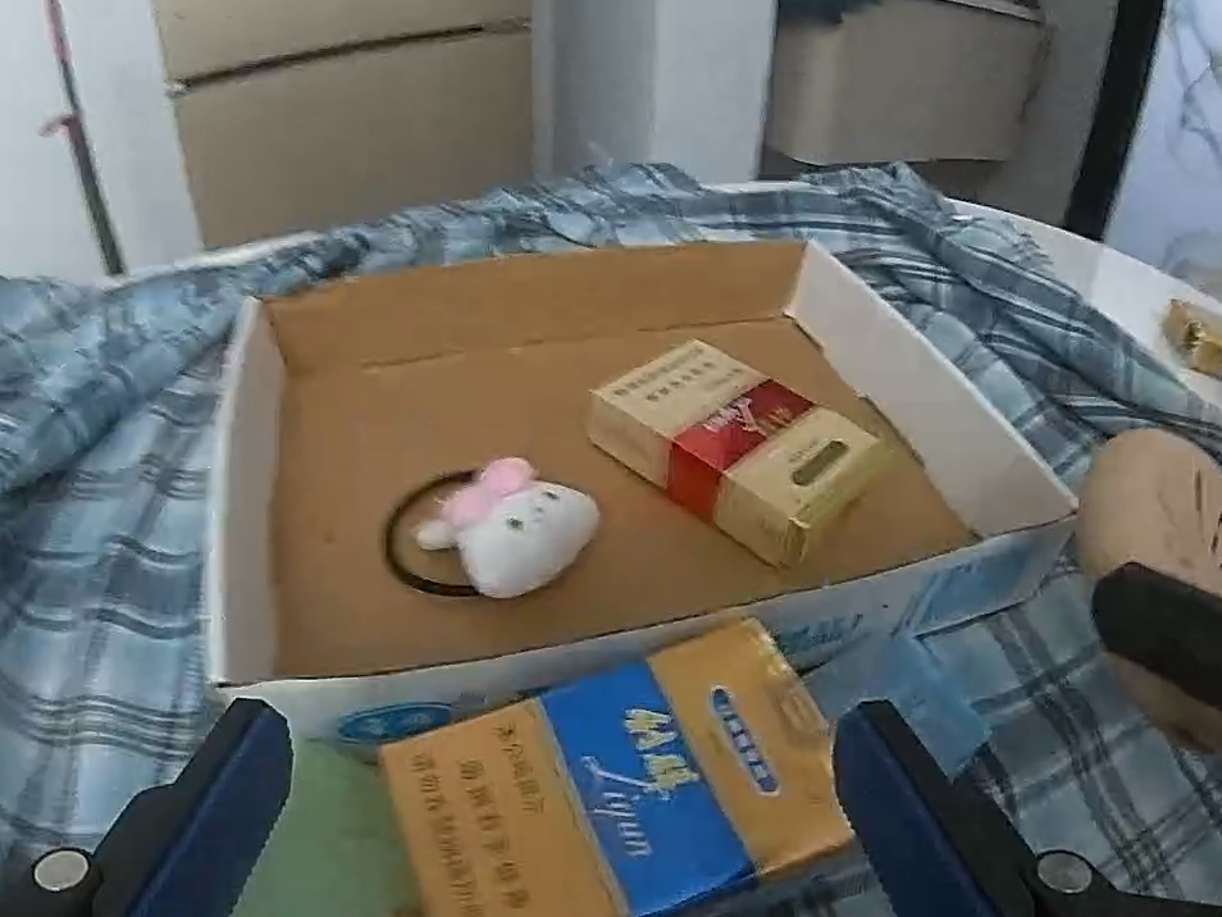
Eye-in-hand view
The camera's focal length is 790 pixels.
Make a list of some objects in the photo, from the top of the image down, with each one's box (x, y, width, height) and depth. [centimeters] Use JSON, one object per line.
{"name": "open cardboard box", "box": [205, 242, 868, 501], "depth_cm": 29.5}
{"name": "small yellow box", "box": [588, 339, 304, 228], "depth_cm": 24.5}
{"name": "white plush toy", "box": [415, 458, 184, 141], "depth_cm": 21.1}

